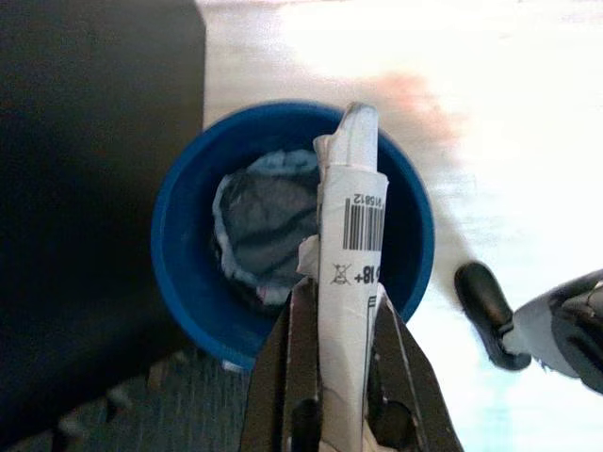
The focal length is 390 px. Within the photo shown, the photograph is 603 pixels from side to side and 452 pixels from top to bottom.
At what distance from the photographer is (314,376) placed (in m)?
0.069

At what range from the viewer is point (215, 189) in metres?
0.488

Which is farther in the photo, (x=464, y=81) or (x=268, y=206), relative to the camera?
(x=464, y=81)

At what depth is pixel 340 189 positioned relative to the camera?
0.082 m

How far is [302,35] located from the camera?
0.692 metres

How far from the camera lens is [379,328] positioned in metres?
0.085

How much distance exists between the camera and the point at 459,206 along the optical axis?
64.2cm

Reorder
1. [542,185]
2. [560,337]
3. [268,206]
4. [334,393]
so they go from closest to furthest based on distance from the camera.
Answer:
[334,393] < [560,337] < [268,206] < [542,185]

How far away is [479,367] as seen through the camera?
61.0 cm

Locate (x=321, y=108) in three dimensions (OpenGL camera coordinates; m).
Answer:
(0.020, 0.135, -0.438)

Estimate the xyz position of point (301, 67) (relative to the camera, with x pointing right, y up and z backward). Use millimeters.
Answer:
(-6, 285, -683)

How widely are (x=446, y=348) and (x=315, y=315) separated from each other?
1.985 ft

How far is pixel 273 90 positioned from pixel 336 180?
0.639 m

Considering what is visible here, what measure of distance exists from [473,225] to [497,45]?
1.104ft

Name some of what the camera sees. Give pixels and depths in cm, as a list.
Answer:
- blue bucket (189, 283): 42.2 cm

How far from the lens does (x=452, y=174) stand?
2.135 feet

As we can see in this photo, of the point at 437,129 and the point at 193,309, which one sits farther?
the point at 437,129

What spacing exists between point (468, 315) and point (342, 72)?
1.528 ft
